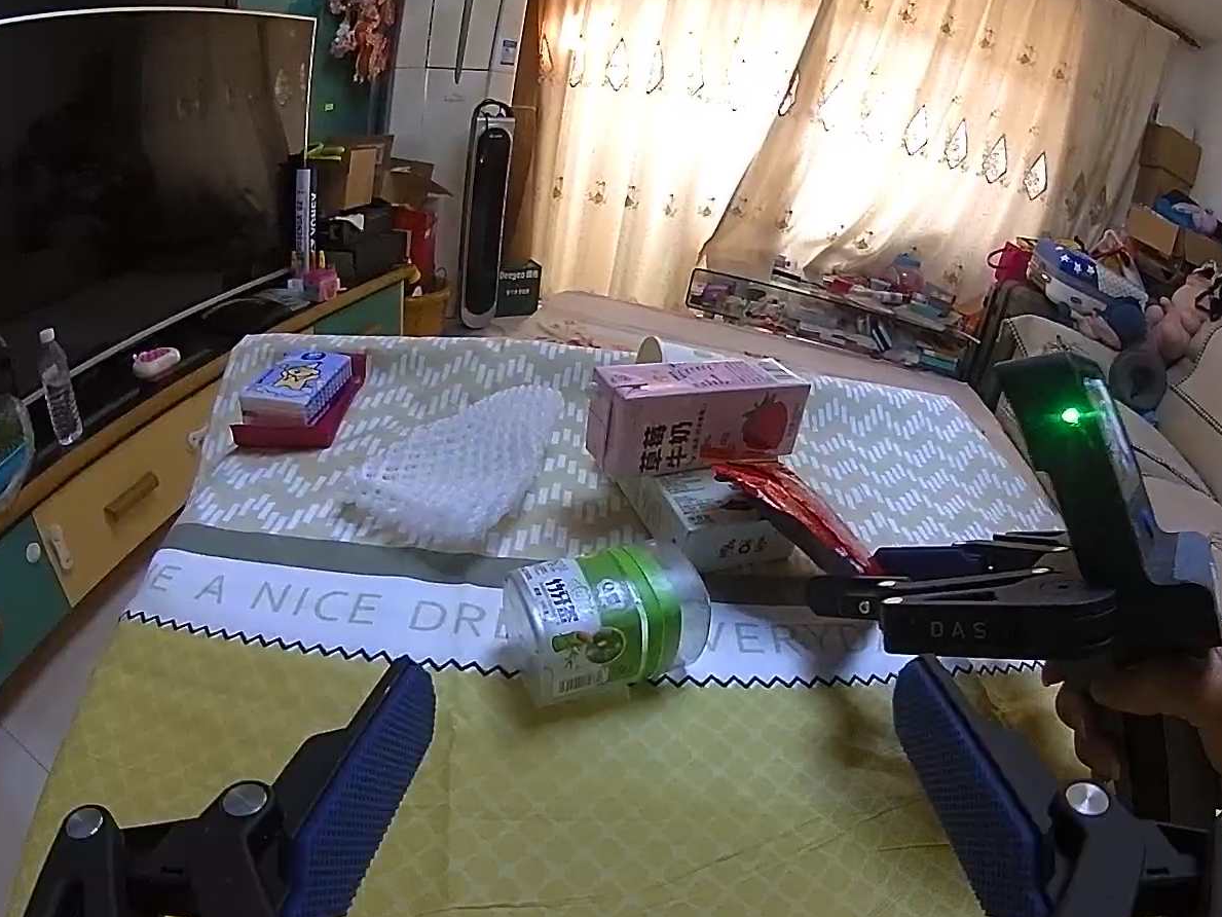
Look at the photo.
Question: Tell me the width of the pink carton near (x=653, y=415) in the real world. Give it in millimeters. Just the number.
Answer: 55

